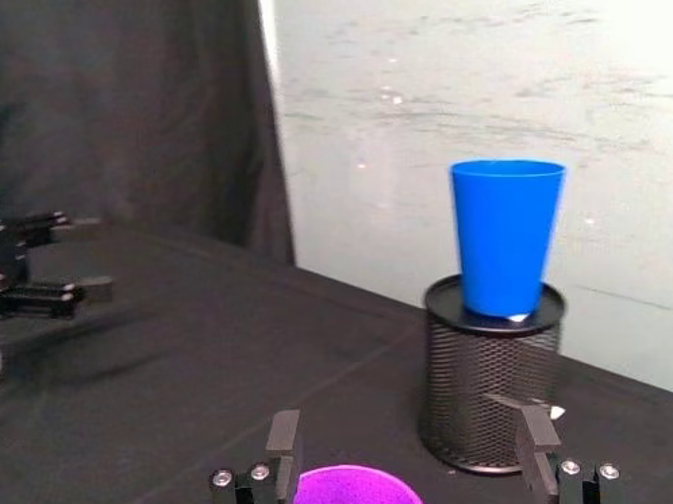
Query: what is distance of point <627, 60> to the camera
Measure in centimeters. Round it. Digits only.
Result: 58
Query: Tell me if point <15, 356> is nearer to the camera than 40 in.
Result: yes
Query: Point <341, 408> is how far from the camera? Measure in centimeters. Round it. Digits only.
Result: 39
